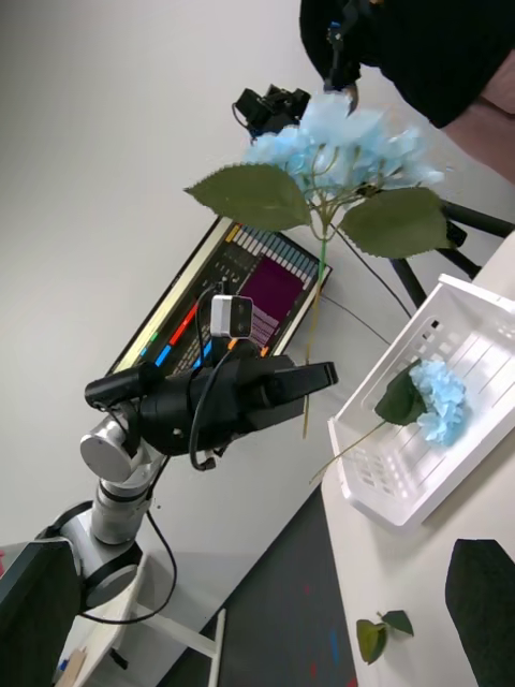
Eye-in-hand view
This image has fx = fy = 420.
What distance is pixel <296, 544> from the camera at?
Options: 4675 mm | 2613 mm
2613 mm
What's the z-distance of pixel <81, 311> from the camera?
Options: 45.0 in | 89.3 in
89.3 in
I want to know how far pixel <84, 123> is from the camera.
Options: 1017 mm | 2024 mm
2024 mm
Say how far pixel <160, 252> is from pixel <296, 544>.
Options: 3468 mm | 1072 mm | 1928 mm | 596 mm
1928 mm
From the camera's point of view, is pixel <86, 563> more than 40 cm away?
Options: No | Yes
Yes
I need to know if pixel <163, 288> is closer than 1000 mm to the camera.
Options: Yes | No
No
